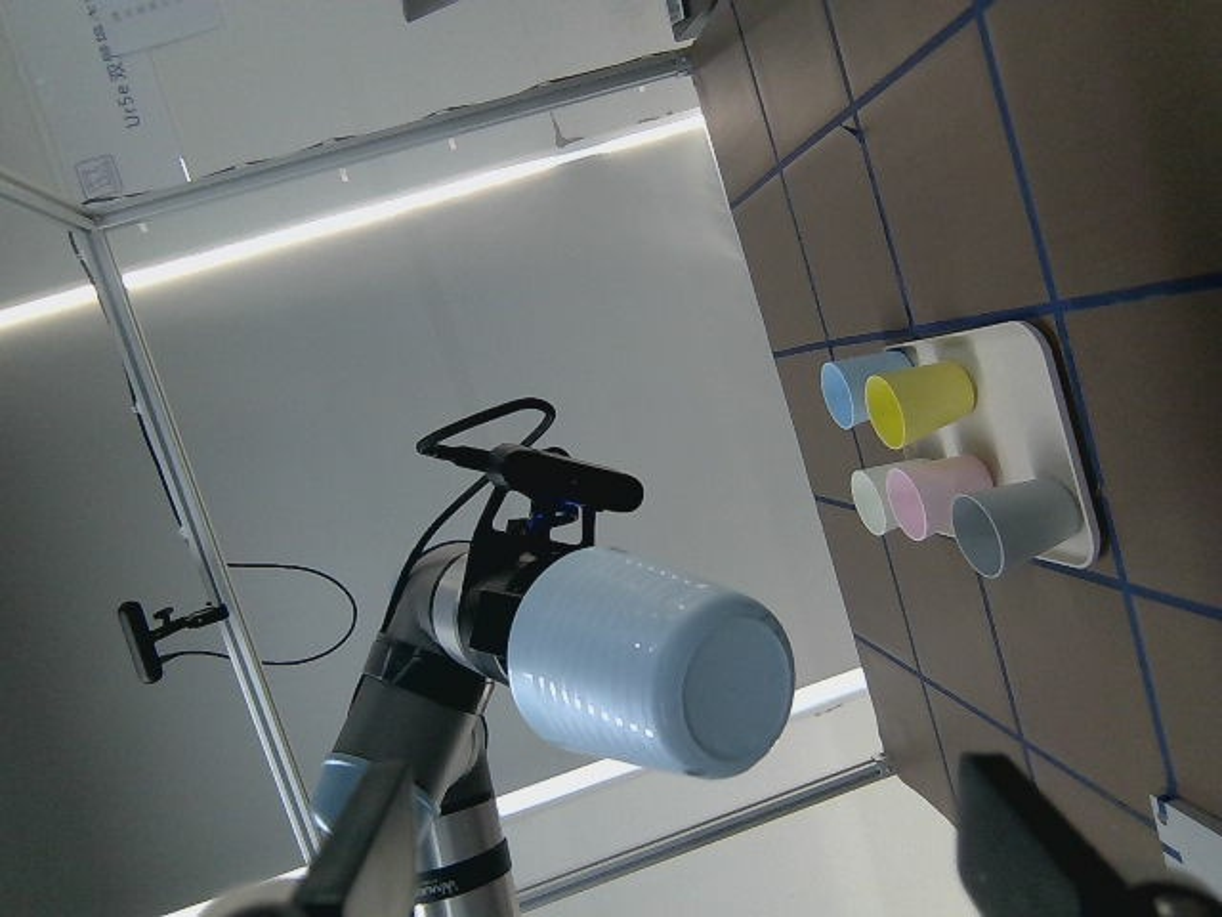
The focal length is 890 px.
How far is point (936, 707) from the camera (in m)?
1.21
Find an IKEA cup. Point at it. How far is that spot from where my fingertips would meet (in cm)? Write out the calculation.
Where the fingertips would meet: pixel (680, 778), depth ≈ 16.0 cm
IKEA cup: pixel (913, 402), depth ≈ 84.6 cm
Ahead = object depth - fingertip depth = 84.6 - 16.0 = 68.6 cm
Right of the fingertips ≈ 27.2 cm
Down from the fingertips ≈ -11.1 cm
Total distance = √(ahead² + right² + down²) = √(68.6² + 27.2² + (-11.1)²) = 74.6 cm
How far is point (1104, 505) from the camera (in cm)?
72.6
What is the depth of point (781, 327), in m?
1.34
